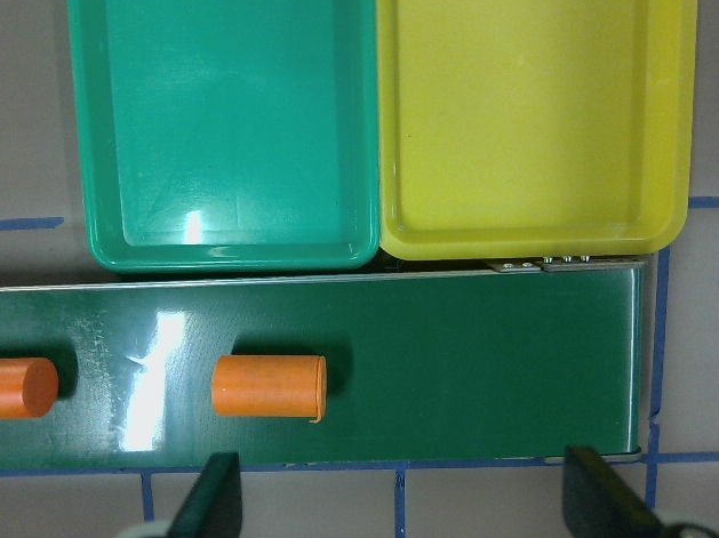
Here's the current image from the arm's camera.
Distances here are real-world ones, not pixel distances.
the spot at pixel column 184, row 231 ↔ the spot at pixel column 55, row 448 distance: 210 millimeters.
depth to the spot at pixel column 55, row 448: 440 millimeters.
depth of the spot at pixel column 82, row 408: 435 millimeters.
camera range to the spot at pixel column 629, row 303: 413 millimeters.
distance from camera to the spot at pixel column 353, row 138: 458 millimeters.
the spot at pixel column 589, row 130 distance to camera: 459 millimeters.
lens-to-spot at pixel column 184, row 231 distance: 476 millimeters.
